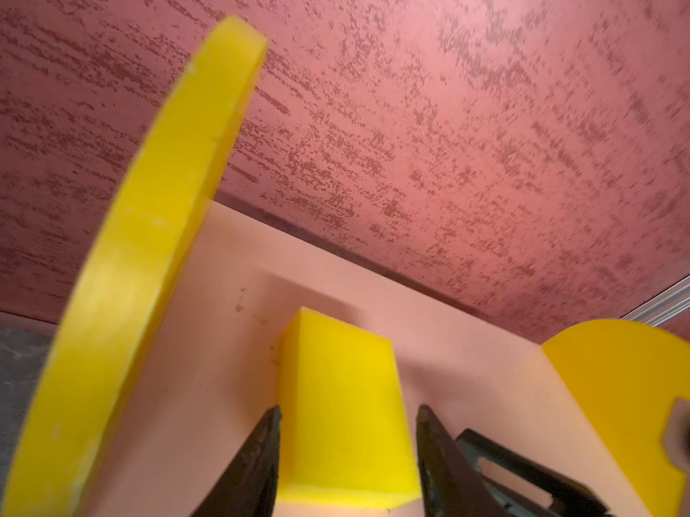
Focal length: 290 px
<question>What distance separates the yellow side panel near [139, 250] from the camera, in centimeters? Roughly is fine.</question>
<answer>6</answer>
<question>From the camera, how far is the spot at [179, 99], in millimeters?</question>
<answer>62</answer>
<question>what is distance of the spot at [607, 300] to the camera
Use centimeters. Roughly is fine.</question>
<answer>59</answer>
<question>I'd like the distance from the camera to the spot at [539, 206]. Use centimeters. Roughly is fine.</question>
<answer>42</answer>
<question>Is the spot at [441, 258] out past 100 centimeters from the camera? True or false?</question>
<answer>False.</answer>
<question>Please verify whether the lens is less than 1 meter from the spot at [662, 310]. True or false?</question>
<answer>True.</answer>
